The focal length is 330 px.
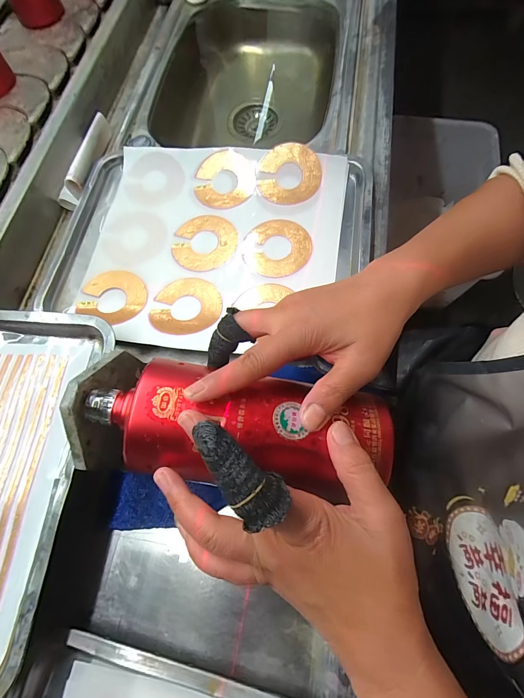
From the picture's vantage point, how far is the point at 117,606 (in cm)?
29.6

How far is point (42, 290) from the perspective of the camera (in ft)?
1.331

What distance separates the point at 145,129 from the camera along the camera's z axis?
52.9 centimetres

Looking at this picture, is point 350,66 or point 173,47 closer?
point 350,66

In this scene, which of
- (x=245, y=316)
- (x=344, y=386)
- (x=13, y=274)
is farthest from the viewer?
(x=13, y=274)

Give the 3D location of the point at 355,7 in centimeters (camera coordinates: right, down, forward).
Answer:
(16.0, -58.9, 57.1)

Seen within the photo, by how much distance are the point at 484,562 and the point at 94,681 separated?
0.317m

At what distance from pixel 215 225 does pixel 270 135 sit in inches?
12.45

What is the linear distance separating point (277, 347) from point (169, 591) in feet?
0.816

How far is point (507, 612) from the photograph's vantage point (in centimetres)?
21.1

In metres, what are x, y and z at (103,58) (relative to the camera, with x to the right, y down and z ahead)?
(-0.268, -0.492, 0.561)

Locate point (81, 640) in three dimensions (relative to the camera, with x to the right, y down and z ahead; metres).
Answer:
(-0.145, 0.235, 0.267)

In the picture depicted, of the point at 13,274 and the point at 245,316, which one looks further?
the point at 13,274

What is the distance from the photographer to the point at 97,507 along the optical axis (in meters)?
0.316

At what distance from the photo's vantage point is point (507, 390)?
19.6 centimetres

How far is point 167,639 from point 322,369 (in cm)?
26.7

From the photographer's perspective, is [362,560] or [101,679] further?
[101,679]

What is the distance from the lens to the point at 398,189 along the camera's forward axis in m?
1.353

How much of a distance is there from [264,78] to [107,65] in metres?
0.304

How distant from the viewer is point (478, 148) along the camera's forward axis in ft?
3.494

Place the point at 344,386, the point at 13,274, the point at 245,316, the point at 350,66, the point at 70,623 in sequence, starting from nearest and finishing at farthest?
the point at 344,386 < the point at 245,316 < the point at 70,623 < the point at 13,274 < the point at 350,66

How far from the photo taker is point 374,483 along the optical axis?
191 millimetres

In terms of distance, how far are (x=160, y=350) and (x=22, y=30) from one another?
692 mm
